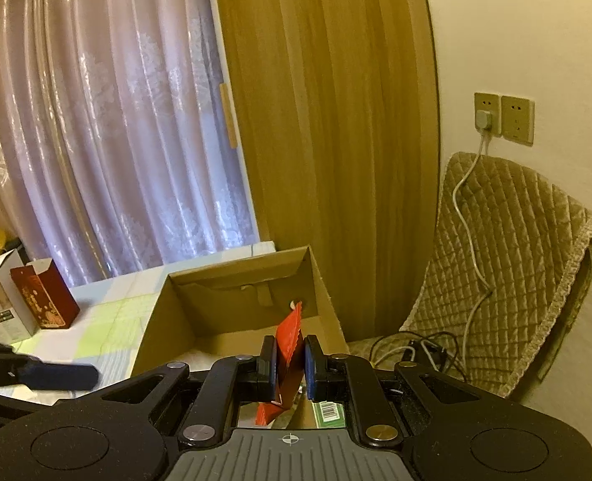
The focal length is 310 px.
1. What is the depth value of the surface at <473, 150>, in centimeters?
That's 61.5 cm.
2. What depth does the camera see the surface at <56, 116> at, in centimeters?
Approximately 109.5 cm.
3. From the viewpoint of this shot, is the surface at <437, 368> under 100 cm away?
yes
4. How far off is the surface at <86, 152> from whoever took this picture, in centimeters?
It's about 124.3 cm away.
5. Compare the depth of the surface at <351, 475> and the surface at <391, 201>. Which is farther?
The surface at <391, 201> sits farther back.
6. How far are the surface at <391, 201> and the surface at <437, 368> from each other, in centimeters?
About 44.7 cm, straight-line.
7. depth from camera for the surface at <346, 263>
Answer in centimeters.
Approximately 83.1 cm.
